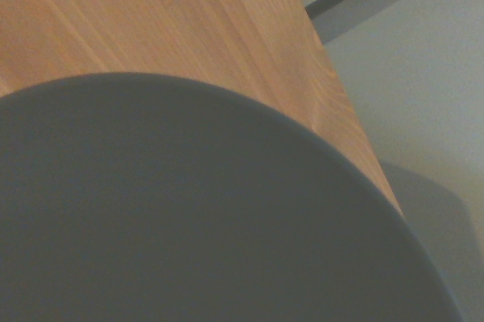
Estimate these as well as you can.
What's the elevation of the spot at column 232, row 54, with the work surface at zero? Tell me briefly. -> It's 0 mm up.
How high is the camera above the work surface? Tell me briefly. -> The camera is at 249 mm.
